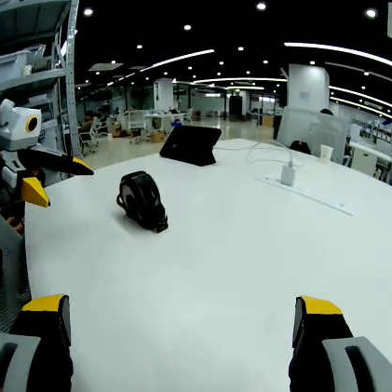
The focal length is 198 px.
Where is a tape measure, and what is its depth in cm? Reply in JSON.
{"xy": [143, 201], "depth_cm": 31.2}
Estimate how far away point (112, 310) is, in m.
0.188
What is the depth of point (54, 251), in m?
0.272
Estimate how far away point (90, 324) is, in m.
0.168
